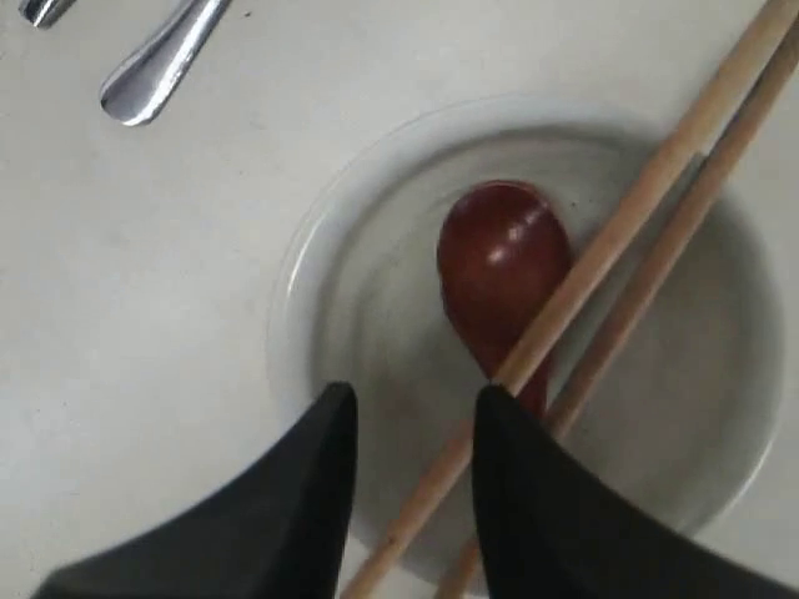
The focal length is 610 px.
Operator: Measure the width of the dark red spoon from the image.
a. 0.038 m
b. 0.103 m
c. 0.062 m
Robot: a.
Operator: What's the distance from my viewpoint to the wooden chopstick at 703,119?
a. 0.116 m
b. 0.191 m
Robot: b.
